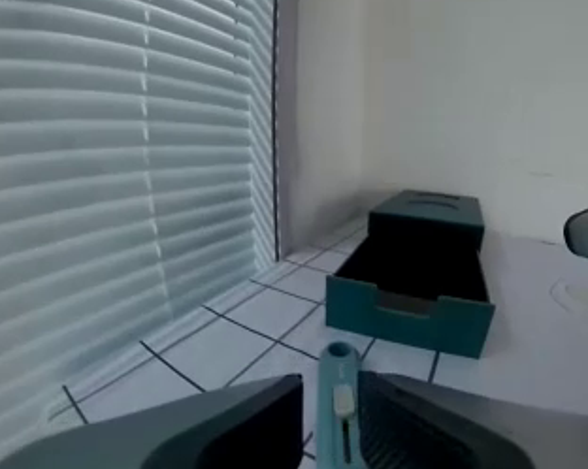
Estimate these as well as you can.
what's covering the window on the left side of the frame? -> white horizontal blinds
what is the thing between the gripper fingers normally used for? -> cutting things, like opening boxes
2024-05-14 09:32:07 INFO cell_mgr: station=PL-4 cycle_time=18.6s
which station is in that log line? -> PL-4
Which is further into the scene, the point at column 504, row 125 or the knife at column 340, row 422? -> The point at column 504, row 125.
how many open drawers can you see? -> There is one open drawer.
how much further back is the point at column 577, row 296 compared to the point at column 507, row 355 -> 2.4 inches.
